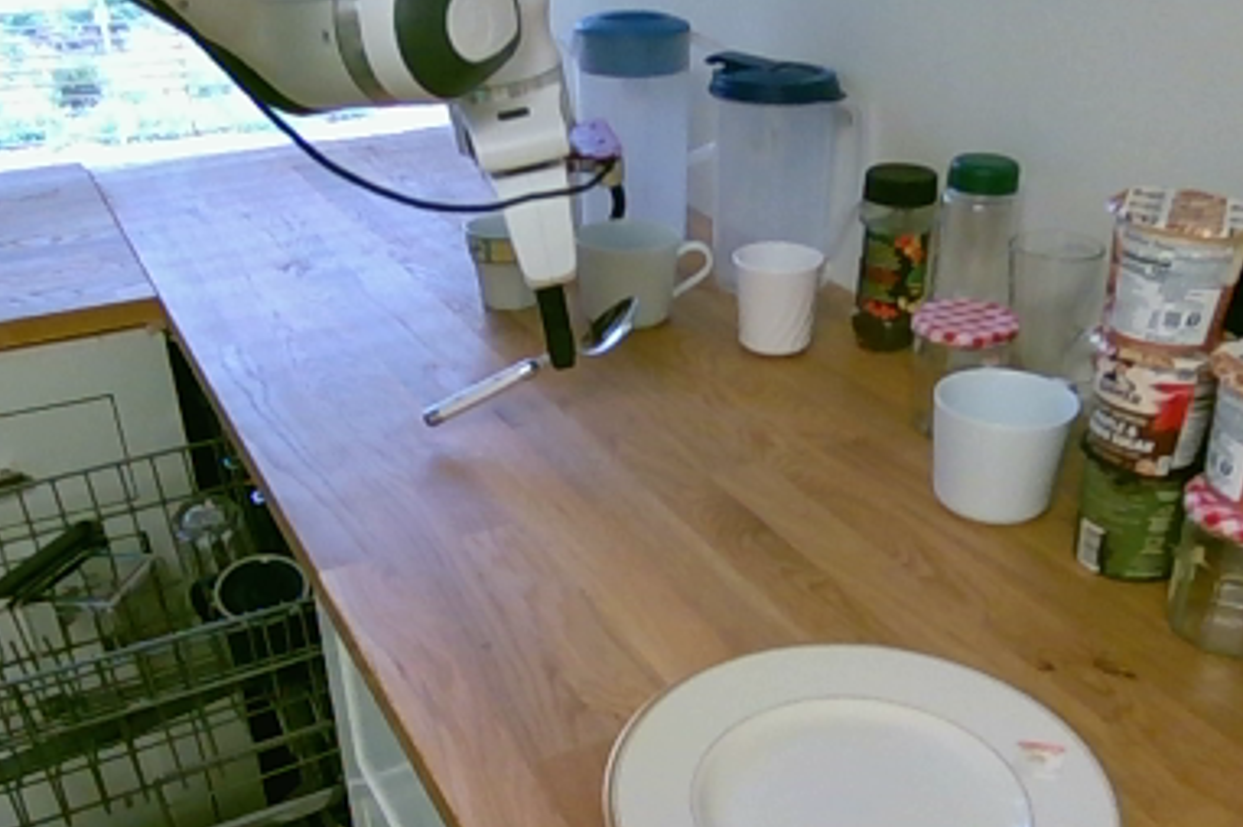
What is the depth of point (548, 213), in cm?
83.5
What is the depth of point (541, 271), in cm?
85.1
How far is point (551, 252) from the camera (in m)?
0.846
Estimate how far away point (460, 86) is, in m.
0.770
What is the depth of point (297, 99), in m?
0.808
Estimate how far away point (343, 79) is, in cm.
77.5
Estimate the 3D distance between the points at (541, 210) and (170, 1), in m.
0.248
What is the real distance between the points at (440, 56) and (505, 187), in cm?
10.1
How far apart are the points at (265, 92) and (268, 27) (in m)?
0.046
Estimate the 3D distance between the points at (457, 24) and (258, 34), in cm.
13.1
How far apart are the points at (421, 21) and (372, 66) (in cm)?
4.4
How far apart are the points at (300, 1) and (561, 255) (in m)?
0.219
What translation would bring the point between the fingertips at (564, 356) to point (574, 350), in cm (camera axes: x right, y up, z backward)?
0.9, 0.3, 1.1
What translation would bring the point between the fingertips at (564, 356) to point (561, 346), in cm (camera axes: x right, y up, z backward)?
-0.1, 0.5, 1.6
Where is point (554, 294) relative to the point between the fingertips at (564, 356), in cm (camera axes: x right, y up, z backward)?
-0.4, 3.8, 4.8
